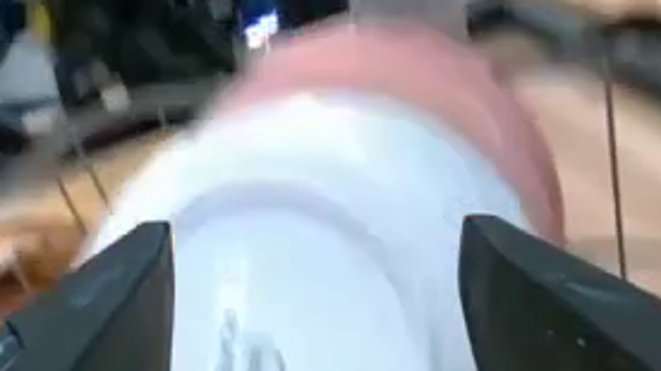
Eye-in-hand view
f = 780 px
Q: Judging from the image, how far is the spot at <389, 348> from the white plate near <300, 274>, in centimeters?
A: 4.2cm
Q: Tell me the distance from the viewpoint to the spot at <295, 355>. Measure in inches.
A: 11.4in
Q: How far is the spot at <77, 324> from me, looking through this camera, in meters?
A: 0.072m
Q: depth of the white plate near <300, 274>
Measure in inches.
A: 11.5in
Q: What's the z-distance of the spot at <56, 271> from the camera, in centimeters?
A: 55.2cm
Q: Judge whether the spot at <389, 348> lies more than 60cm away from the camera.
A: No
